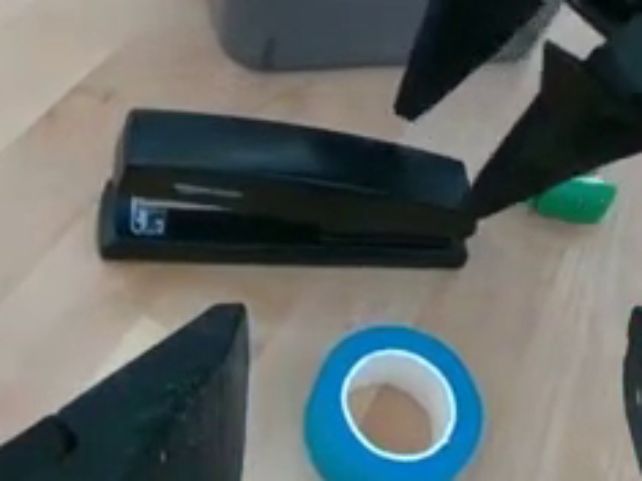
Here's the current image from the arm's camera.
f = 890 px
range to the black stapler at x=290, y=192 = 34.4 centimetres
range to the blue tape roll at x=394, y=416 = 34.2 centimetres
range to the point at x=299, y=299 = 36.6 centimetres
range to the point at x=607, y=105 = 27.7 centimetres
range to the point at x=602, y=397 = 36.5 centimetres
